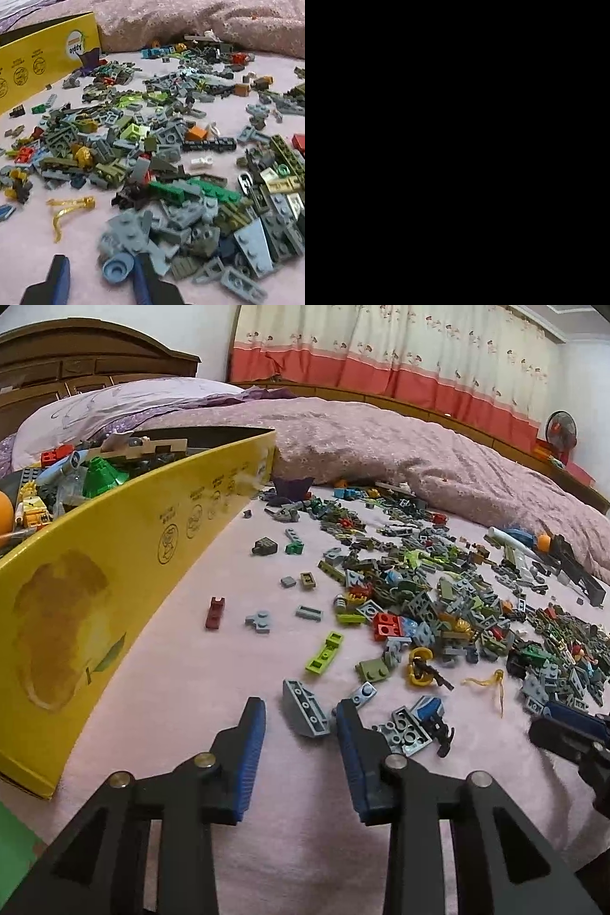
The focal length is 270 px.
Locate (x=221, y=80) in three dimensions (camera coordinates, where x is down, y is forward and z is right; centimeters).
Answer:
(-8.1, 29.1, 7.9)

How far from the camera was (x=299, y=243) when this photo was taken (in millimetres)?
108

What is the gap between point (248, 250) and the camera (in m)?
0.110

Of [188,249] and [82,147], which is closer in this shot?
[188,249]

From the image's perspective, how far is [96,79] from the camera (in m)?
0.344

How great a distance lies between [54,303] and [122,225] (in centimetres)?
5.8

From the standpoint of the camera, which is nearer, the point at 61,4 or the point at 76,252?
the point at 76,252

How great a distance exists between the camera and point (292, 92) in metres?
0.249

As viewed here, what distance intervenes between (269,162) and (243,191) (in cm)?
3.0

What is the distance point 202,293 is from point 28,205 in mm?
122

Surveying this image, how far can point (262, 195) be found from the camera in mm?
138

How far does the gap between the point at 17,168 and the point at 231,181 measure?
0.515ft

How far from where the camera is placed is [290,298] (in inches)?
3.77

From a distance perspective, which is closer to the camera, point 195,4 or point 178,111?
point 178,111

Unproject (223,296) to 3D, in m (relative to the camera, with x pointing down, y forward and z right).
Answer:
(0.060, 0.103, 0.033)

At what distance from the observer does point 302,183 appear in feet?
0.456

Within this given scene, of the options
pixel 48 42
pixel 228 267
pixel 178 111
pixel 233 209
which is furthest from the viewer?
pixel 48 42

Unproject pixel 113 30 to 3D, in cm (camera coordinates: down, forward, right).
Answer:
(-23.5, 47.5, -6.4)

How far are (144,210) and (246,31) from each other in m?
0.358

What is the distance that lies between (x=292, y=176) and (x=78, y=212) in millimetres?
132

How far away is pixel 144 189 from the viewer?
0.495 feet

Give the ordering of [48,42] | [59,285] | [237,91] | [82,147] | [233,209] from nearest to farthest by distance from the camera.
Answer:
1. [59,285]
2. [233,209]
3. [82,147]
4. [237,91]
5. [48,42]

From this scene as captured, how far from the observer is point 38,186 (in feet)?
0.577
